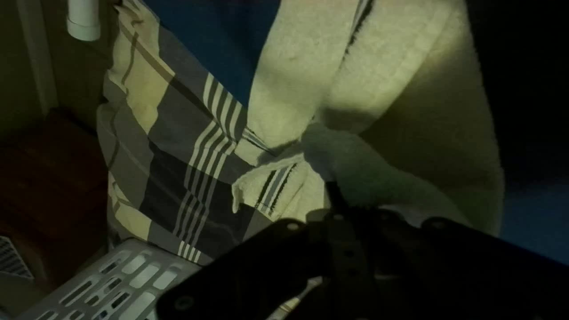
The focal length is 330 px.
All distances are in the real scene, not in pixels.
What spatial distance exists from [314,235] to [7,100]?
1888 millimetres

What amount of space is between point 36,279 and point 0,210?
0.357m

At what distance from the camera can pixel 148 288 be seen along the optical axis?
1.680ft

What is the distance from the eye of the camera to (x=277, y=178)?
11.93 inches

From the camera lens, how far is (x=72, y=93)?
165.9 centimetres

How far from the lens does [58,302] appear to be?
0.480 metres

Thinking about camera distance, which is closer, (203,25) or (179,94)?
(203,25)

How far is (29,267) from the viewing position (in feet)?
4.626

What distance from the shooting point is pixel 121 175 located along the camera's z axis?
18.72 inches

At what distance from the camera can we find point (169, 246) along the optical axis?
0.569 metres

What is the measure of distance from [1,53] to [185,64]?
61.99 inches

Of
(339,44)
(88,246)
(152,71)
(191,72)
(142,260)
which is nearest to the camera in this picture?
(339,44)

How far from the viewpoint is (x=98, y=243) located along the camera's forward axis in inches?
65.66

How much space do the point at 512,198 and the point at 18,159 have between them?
6.277ft

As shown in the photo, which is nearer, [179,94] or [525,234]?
[525,234]

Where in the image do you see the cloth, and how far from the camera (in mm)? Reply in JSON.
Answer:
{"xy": [298, 75], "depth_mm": 230}

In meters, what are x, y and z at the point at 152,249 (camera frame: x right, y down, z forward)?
(-0.239, 0.156, 0.585)

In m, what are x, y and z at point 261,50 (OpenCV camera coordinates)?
(-0.019, -0.083, 0.243)
